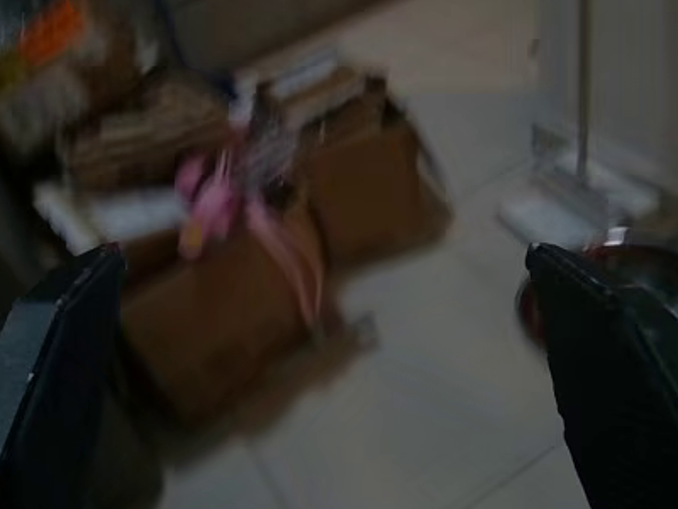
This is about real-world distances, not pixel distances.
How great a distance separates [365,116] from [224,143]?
0.781 feet

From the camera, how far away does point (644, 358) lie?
0.081m

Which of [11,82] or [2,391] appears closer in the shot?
[2,391]

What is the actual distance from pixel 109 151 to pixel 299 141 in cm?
29.7

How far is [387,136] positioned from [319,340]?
0.338 m

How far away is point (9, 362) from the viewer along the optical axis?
0.075m

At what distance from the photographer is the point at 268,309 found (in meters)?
1.009

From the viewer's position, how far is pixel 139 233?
34.62 inches

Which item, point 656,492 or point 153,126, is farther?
point 153,126

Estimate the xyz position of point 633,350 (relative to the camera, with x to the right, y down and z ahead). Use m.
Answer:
(0.034, 0.011, 0.083)

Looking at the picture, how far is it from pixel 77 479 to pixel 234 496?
0.923 metres

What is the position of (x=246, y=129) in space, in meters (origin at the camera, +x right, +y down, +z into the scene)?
(-0.149, -0.200, 1.091)

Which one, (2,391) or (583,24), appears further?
(583,24)

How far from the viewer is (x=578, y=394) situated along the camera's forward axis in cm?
9.7

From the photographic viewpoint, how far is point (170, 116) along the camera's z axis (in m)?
1.004

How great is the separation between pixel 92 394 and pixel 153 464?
0.980m

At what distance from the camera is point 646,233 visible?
3.289 feet

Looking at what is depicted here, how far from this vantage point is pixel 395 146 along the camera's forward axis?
3.603 feet

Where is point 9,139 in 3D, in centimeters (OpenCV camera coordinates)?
(-48.0, -16.6, 96.1)

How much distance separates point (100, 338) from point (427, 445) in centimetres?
89.2

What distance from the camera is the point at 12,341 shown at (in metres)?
0.078
